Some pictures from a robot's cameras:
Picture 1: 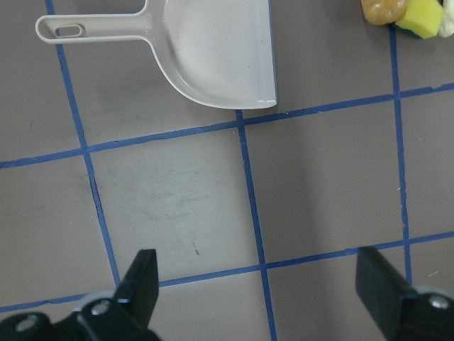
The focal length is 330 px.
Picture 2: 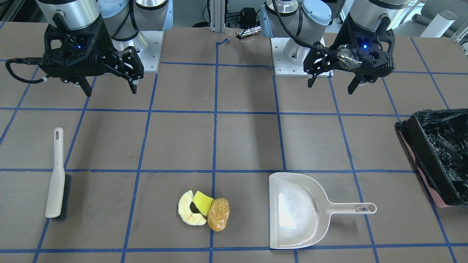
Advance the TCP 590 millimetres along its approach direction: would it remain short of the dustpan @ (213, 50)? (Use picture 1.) no
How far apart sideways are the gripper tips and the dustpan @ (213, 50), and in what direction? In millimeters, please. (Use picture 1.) The lateral offset of the dustpan @ (213, 50) from the gripper fingertips is 47 millimetres to the left.
